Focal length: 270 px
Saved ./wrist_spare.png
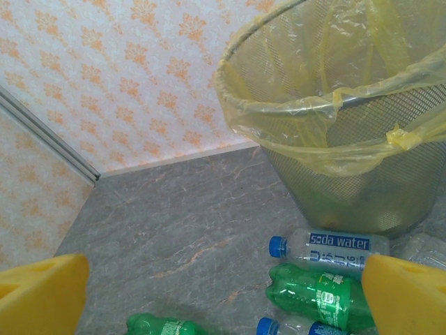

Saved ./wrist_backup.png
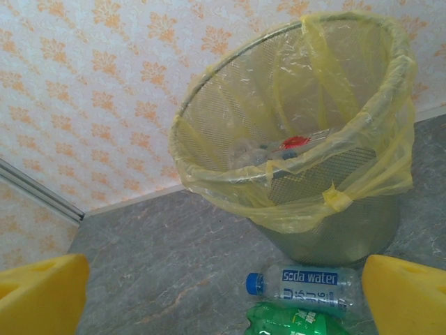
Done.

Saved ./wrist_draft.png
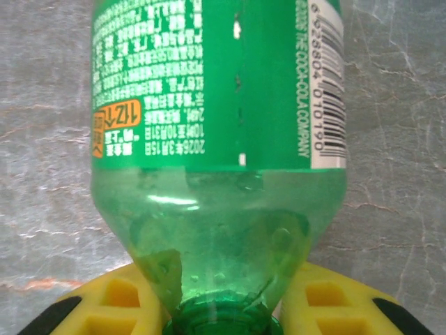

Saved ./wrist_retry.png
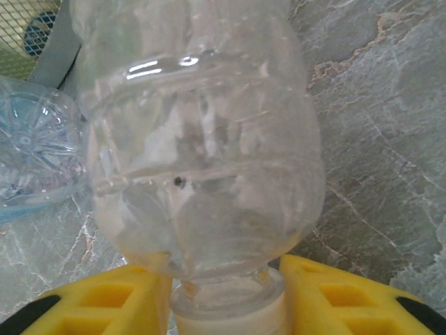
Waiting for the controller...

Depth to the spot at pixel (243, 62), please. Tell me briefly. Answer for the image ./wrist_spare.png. The depth is 15 in.
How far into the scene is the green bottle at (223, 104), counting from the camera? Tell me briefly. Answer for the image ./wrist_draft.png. Somewhere near 2 in.
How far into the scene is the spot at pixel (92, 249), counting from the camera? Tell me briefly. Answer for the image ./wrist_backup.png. I'd say 30 in.
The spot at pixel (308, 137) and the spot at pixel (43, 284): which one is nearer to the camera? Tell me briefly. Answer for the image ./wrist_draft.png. The nearer one is the spot at pixel (308, 137).
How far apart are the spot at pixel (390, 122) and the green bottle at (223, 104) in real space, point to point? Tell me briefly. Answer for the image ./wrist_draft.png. That's roughly 4 in.
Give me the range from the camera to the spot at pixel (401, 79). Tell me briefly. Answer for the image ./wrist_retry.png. Maybe 3 in.
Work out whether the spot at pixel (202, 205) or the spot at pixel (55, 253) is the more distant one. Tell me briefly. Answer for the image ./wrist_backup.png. The spot at pixel (55, 253) is the more distant one.
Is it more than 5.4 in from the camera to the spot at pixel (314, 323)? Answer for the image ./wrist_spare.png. Yep
